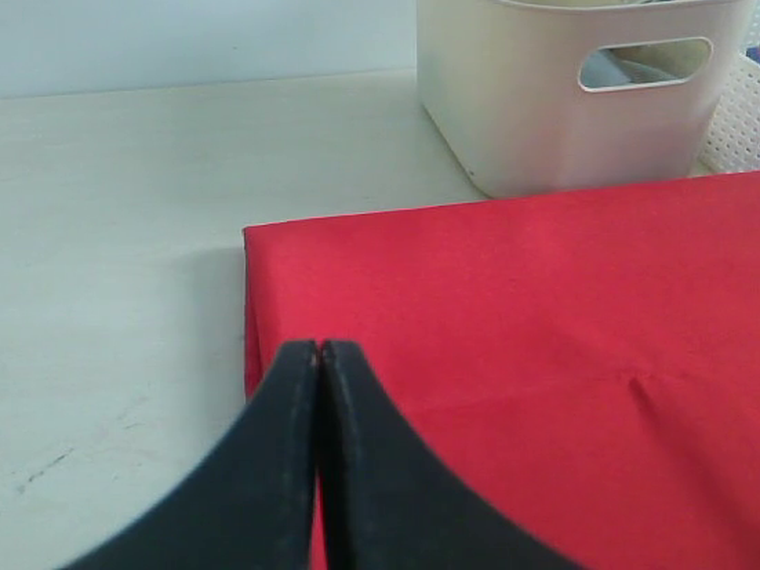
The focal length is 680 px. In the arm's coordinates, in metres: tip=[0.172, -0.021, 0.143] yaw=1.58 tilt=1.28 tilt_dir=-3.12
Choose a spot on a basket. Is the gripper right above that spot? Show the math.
Basket: pixel (508, 39)
Going straight down, the gripper lands: below the picture
Error right in the picture ~ 0.109 m
Error up in the picture ~ 0.306 m
Picture right, in the arm's axes = (cos(yaw), sin(yaw)) = (cos(1.58), sin(1.58)) = (-0.009, 1.000)
Picture up, in the arm's axes = (-sin(yaw), cos(yaw)) = (-1.000, -0.009)
Move = error right * picture right + error up * picture up = 0.109 * (-0.009, 1.000) + 0.306 * (-1.000, -0.009) = (-0.307, 0.106) m
Target = tip + move = (0.172, -0.021) + (-0.307, 0.106) = (-0.135, 0.085) m
Length of the move = sqrt((-0.307)**2 + 0.106**2) = 0.325 m
Lined up (within 0.02 m)? 0.325 >= 0.02, so no
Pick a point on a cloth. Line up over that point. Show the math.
Cloth: pixel (563, 341)
Going straight down, the gripper lands: below the picture
Error right in the picture ~ 0.118 m
Error up in the picture ~ 0.164 m
Picture right, in the arm's axes = (cos(yaw), sin(yaw)) = (cos(1.58), sin(1.58)) = (-0.009, 1.000)
Picture up, in the arm's axes = (-sin(yaw), cos(yaw)) = (-1.000, -0.009)
Move = error right * picture right + error up * picture up = 0.118 * (-0.009, 1.000) + 0.164 * (-1.000, -0.009) = (-0.165, 0.117) m
Target = tip + move = (0.172, -0.021) + (-0.165, 0.117) = (0.007, 0.096) m
Length of the move = sqrt((-0.165)**2 + 0.117**2) = 0.202 m
Lined up already (within 0.02 m)? 0.202 >= 0.02, so no
